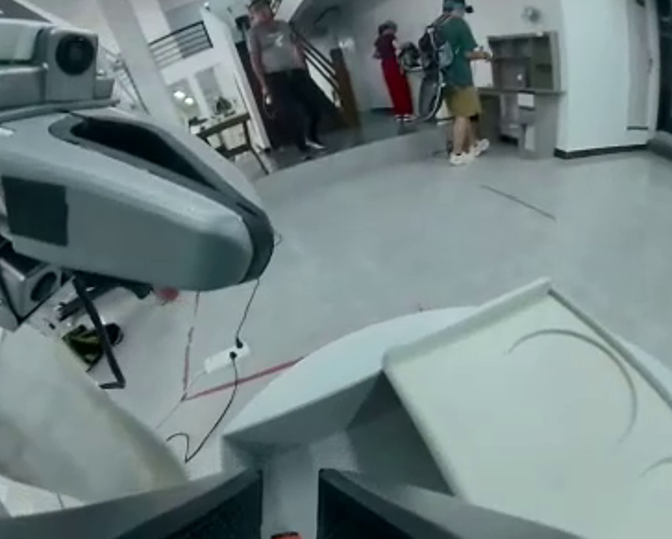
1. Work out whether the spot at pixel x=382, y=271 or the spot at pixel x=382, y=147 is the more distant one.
The spot at pixel x=382, y=147.
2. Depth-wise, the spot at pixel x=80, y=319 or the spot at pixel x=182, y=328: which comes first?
The spot at pixel x=182, y=328.
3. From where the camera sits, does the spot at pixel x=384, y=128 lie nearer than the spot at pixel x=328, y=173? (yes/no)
No.
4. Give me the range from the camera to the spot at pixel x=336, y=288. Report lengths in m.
1.46 meters.
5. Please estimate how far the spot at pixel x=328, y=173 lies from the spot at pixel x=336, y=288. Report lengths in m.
1.90 meters.
